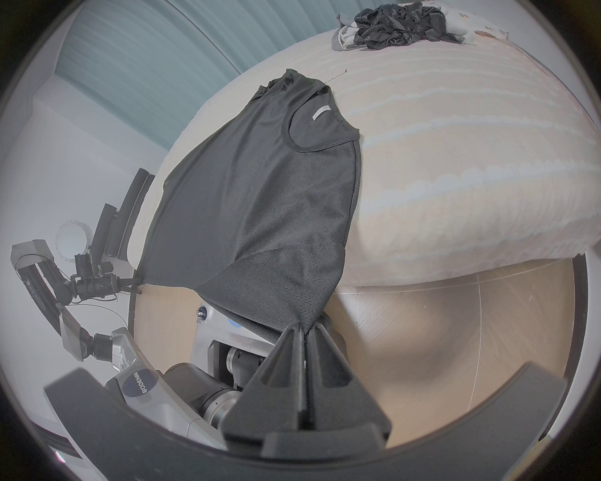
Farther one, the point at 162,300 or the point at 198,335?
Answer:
the point at 162,300
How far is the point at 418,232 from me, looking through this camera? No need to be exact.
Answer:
13 cm
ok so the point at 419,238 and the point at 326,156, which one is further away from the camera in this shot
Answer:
the point at 326,156
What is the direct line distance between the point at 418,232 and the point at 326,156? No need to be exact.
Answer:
13 cm
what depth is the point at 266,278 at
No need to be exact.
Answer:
15 cm
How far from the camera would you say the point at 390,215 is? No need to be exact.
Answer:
14 cm
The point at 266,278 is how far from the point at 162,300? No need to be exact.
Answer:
163 cm
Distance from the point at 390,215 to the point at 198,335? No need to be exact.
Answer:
61 cm
